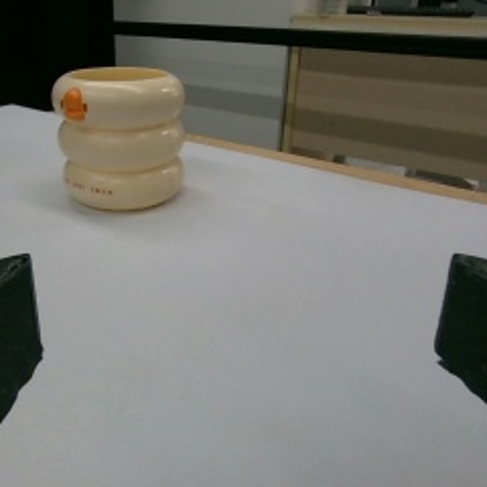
Operator: How wide is the cream ribbed ceramic cup from the gripper's point of view? Measure in mm. Format: JSON
Robot: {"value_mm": 96}
